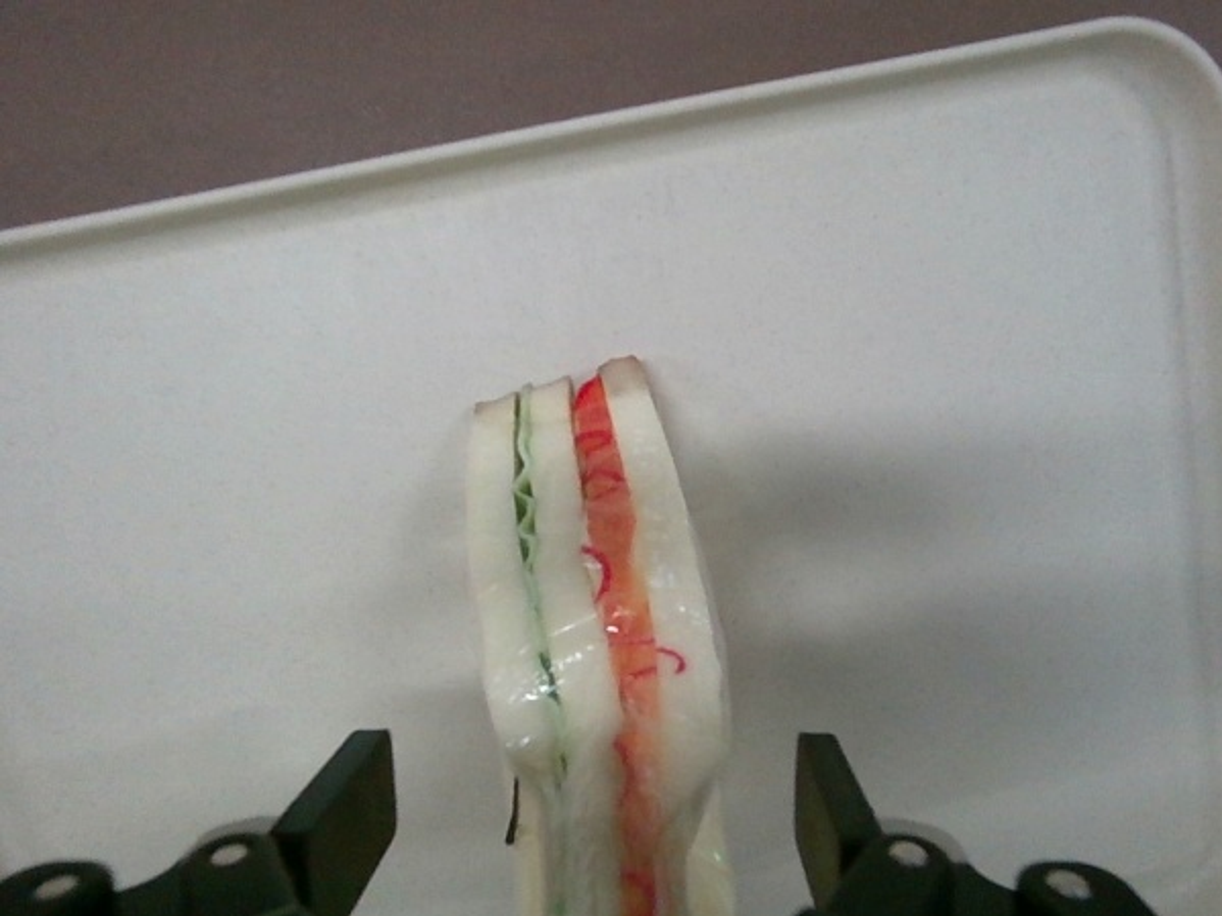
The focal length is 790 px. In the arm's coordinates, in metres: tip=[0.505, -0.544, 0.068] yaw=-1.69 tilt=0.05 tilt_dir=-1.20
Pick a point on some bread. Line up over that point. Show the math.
Bread: at (588, 774)
Where the gripper would land: (599, 753)
Gap right in the picture ≈ -0.001 m
Gap up in the picture ≈ 0.004 m
Picture right, in the arm's axes = (cos(yaw), sin(yaw)) = (cos(-1.69), sin(-1.69)) = (-0.119, -0.993)
Picture up, in the arm's axes = (-sin(yaw), cos(yaw)) = (0.993, -0.119)
Move = gap right × picture right + gap up × picture up = -0.001 × (-0.119, -0.993) + 0.004 × (0.993, -0.119) = (0.004, 0.001) m
Target = tip + move = (0.505, -0.544) + (0.004, 0.001) = (0.509, -0.543) m
Distance to move = √(0.004² + 0.001²) = 0.004 m
Lined up to begin with (within 0.02 m)? 0.004 < 0.02, so yes
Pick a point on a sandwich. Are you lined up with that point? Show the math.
Sandwich: at (600, 655)
Where the gripper would land: (599, 753)
Gap right in the picture ≈ 0.001 m
Gap up in the picture ≈ 0.022 m
Picture right, in the arm's axes = (cos(yaw), sin(yaw)) = (cos(-1.69), sin(-1.69)) = (-0.119, -0.993)
Picture up, in the arm's axes = (-sin(yaw), cos(yaw)) = (0.993, -0.119)
Move = gap right × picture right + gap up × picture up = 0.001 × (-0.119, -0.993) + 0.022 × (0.993, -0.119) = (0.022, -0.004) m
Target = tip + move = (0.505, -0.544) + (0.022, -0.004) = (0.527, -0.548) m
Distance to move = √(0.022² + (-0.004)²) = 0.022 m
Lined up (within 0.02 m)? 0.022 ≥ 0.02, so no
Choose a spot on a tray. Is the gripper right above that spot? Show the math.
Tray: at (982, 406)
Where the gripper would land: (599, 753)
Gap right in the picture ≈ 0.108 m
Gap up in the picture ≈ 0.068 m
Picture right, in the arm's axes = (cos(yaw), sin(yaw)) = (cos(-1.69), sin(-1.69)) = (-0.119, -0.993)
Picture up, in the arm's axes = (-sin(yaw), cos(yaw)) = (0.993, -0.119)
Move = gap right × picture right + gap up × picture up = 0.108 × (-0.119, -0.993) + 0.068 × (0.993, -0.119) = (0.055, -0.115) m
Target = tip + move = (0.505, -0.544) + (0.055, -0.115) = (0.560, -0.659) m
Distance to move = √(0.055² + (-0.115)²) = 0.127 m
Lined up (within 0.02 m)? 0.127 ≥ 0.02, so no
